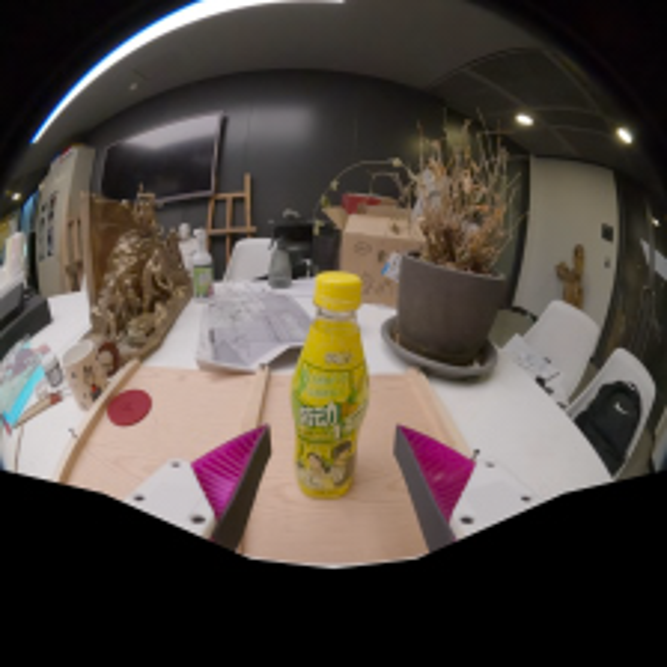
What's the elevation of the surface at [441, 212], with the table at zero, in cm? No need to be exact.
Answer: 29 cm
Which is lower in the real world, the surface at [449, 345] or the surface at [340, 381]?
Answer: the surface at [449, 345]
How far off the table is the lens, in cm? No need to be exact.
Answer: 26 cm
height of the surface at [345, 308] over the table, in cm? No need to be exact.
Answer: 20 cm
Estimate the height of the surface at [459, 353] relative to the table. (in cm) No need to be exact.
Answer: 4 cm
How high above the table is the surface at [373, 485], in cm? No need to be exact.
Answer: 0 cm
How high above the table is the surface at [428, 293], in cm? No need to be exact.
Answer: 15 cm
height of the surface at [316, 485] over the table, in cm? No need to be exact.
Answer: 3 cm
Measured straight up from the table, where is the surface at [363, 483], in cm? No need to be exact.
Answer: 0 cm
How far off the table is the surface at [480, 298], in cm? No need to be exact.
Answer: 16 cm
